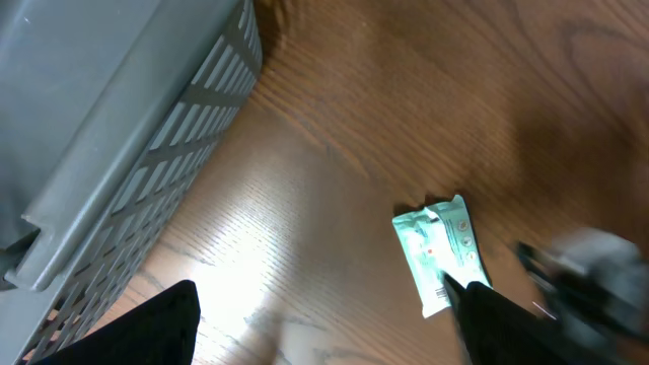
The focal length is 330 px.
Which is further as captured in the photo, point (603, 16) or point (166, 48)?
point (603, 16)

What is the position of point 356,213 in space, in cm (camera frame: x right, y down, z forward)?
(3.4, 3.5, 38.3)

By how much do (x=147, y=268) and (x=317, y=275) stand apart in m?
0.20

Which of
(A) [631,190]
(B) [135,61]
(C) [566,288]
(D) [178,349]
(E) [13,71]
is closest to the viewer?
(D) [178,349]

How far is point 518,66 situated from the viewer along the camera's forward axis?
362mm

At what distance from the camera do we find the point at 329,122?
0.37 meters

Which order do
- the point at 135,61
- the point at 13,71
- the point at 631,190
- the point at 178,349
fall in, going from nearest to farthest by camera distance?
the point at 178,349, the point at 135,61, the point at 13,71, the point at 631,190

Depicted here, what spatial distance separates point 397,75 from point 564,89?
0.626 feet

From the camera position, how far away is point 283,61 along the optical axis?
0.36 m

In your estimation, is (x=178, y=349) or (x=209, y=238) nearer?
(x=178, y=349)

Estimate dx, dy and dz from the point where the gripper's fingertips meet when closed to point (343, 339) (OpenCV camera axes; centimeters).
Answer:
(2.1, 16.0, 31.1)

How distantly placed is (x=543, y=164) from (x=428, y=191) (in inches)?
5.39

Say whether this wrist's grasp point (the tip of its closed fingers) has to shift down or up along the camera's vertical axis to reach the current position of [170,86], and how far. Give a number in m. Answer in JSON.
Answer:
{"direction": "up", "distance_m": 0.067}

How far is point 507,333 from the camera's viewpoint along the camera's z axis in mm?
72

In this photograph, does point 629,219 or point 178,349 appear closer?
point 178,349

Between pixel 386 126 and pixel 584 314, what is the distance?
9.39 inches

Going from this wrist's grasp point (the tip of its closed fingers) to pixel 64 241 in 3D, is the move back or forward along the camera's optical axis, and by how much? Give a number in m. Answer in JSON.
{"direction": "forward", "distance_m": 0.018}

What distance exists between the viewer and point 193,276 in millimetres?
391

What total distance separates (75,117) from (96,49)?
0.07m

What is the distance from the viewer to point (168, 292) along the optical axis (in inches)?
3.34

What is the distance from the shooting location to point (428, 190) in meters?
0.38

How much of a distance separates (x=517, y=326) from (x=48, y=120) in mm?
448

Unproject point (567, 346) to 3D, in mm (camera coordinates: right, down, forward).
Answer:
(45, 30, 60)

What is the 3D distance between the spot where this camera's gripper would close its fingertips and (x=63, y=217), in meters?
0.09

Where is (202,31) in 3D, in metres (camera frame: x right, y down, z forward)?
(-0.044, -0.053, 0.115)

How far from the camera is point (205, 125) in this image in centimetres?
22.8

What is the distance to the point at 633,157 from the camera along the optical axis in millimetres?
380
